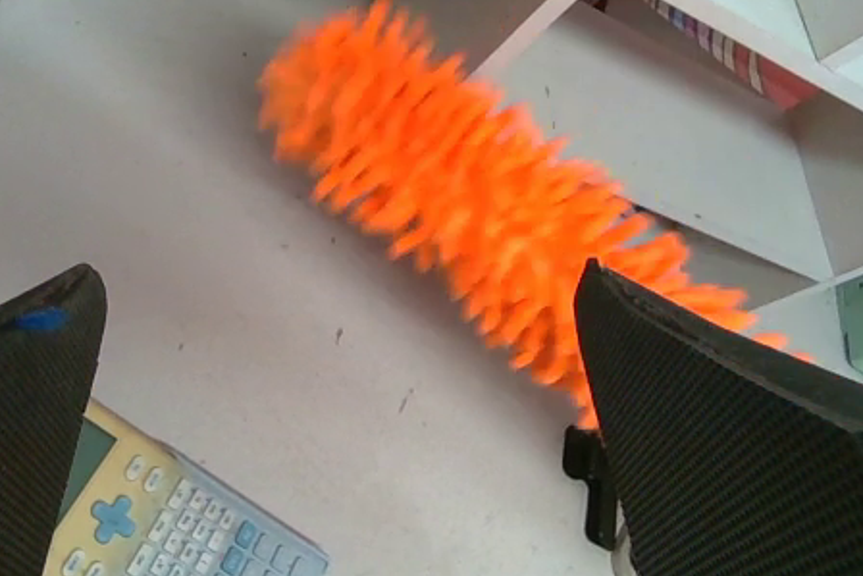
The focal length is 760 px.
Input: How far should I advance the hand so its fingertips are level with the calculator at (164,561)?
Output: Approx. 6 millimeters
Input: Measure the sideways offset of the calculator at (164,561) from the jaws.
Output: Left 80 millimeters
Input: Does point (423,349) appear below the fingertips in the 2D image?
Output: Yes
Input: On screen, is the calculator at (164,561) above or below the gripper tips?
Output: Below
